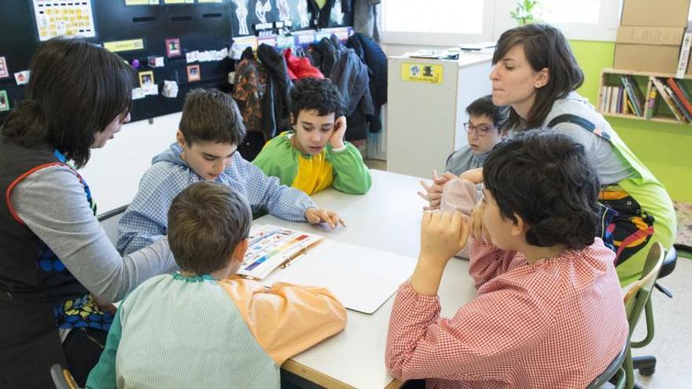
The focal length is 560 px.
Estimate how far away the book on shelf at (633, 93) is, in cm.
344.5
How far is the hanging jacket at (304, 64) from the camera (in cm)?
392.2
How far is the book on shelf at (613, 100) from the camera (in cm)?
353.3
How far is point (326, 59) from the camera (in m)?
4.180
